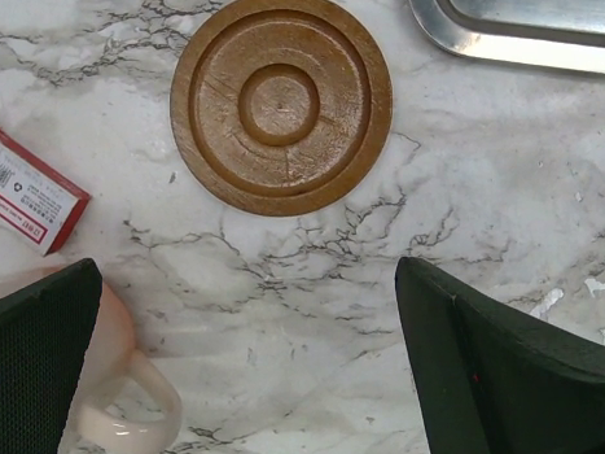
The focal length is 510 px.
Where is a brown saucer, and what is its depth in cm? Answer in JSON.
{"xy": [281, 90], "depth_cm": 25.3}
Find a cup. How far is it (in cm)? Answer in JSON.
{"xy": [114, 361], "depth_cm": 24.1}
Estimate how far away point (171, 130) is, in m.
0.257
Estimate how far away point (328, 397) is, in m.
0.268
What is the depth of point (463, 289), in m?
0.112
